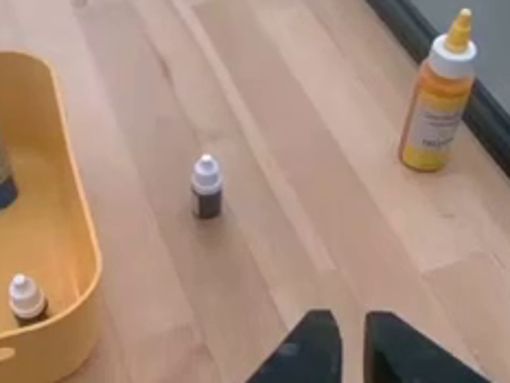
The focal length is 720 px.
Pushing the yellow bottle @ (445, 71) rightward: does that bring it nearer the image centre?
no
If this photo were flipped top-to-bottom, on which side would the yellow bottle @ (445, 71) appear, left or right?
right
